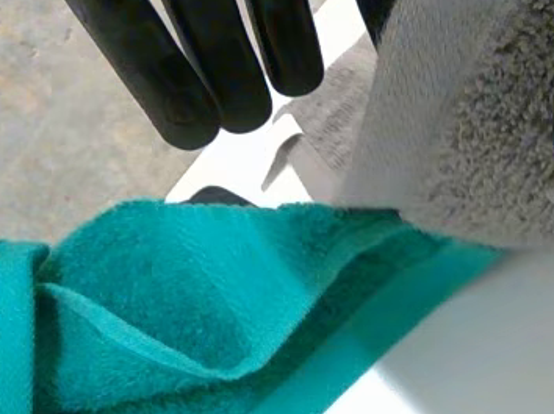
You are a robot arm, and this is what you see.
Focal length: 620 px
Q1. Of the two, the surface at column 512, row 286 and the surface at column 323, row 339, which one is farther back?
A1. The surface at column 323, row 339.

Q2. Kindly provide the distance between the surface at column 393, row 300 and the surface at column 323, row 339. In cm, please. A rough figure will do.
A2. Roughly 3 centimetres.

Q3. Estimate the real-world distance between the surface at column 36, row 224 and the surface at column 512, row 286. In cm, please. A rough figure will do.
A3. Roughly 49 centimetres.

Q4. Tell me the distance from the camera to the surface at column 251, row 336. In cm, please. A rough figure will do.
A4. Roughly 22 centimetres.

